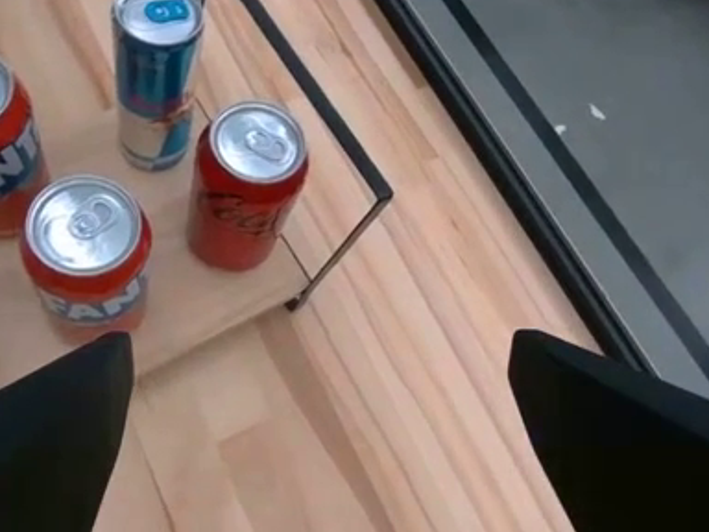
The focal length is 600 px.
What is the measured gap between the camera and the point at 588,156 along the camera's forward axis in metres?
1.89

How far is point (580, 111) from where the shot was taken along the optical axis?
6.430 ft

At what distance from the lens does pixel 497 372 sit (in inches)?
20.41

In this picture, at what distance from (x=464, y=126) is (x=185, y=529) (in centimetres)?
43.9

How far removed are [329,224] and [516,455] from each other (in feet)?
0.78

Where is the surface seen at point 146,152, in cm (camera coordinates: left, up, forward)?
(14.9, 8.1, 41.1)

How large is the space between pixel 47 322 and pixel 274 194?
176mm

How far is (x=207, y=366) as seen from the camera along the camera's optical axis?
1.432 ft

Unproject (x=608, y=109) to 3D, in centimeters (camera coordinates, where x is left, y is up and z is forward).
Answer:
(-79.4, 49.8, 200.4)

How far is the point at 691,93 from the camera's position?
7.128 feet

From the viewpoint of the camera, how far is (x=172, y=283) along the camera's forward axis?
405 millimetres

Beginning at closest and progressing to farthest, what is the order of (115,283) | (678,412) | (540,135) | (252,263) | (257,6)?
(678,412) < (115,283) < (257,6) < (252,263) < (540,135)

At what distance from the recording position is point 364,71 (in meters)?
0.60

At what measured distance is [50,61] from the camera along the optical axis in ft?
1.60

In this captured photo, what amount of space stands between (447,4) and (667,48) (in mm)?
829

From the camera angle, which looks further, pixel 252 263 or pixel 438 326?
pixel 438 326

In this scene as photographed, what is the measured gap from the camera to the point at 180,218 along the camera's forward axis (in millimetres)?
425

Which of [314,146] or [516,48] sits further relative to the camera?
[516,48]

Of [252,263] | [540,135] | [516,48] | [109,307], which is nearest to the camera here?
[109,307]

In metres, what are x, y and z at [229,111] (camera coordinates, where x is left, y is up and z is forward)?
(0.071, 0.087, 0.330)

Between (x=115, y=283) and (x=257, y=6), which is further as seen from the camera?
(x=257, y=6)

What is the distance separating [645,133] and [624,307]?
0.64 meters

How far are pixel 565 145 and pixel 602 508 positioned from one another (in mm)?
1925
